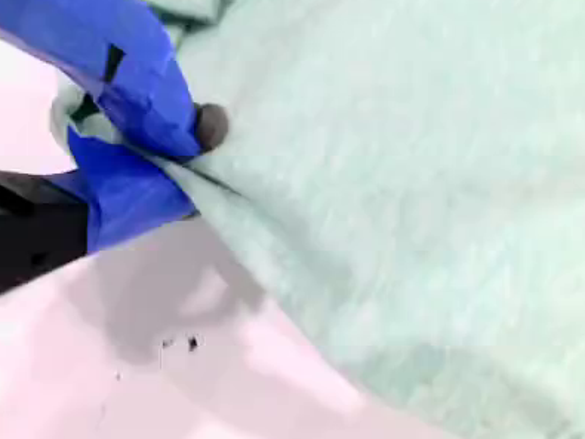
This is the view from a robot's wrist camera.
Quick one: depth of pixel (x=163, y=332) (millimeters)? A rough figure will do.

~176 mm

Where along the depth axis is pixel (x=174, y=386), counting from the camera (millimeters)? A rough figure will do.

~173 mm

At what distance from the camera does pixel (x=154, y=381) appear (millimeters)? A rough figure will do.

~175 mm

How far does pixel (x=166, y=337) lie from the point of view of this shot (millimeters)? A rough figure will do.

~175 mm

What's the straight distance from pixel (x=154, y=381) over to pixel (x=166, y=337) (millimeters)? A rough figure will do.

~13 mm

